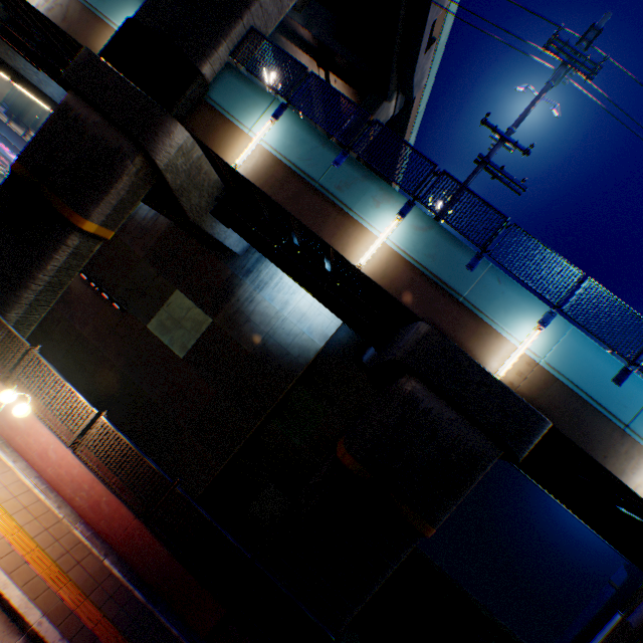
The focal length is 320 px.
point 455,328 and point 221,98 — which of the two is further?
point 221,98

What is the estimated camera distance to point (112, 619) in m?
6.62

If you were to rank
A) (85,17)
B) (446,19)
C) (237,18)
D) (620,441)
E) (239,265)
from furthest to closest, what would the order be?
1. (446,19)
2. (239,265)
3. (85,17)
4. (237,18)
5. (620,441)

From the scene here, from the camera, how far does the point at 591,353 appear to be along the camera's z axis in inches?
356

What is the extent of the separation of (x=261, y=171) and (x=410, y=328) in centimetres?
685

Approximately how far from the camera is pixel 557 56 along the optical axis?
9.92m

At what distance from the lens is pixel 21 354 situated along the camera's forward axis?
26.5 ft

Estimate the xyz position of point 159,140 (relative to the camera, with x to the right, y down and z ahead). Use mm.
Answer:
(-4940, -5522, 9789)

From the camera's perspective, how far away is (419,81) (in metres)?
23.5

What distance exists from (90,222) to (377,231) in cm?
901

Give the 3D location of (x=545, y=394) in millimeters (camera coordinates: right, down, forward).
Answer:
(6356, 2071, 9141)

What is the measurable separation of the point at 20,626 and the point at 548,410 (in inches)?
498

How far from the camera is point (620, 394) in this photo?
351 inches

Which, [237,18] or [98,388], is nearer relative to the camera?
[237,18]

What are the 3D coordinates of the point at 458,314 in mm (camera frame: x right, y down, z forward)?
(4029, -192, 9445)

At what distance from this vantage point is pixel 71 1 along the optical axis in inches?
436

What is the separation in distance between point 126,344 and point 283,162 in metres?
15.8

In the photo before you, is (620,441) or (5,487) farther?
(620,441)

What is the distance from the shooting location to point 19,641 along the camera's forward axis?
18.5ft

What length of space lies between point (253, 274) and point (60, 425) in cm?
1246

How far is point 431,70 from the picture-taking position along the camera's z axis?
24891 mm

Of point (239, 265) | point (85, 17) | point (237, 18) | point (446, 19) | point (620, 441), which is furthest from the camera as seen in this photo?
point (446, 19)

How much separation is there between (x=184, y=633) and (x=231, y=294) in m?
15.0
